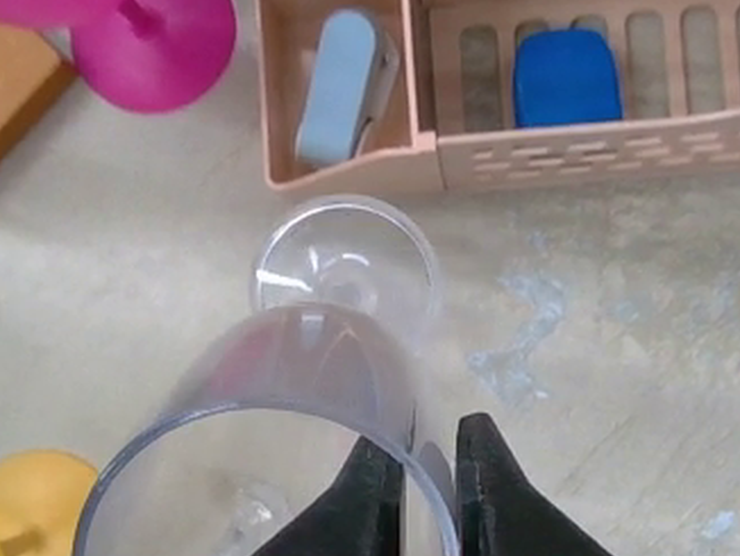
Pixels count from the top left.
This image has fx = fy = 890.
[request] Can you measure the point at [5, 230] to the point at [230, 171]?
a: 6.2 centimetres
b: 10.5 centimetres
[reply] b
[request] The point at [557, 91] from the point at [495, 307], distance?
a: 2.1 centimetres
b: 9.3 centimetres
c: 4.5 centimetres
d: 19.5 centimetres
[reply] b
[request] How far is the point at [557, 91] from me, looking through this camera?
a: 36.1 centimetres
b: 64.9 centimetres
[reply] a
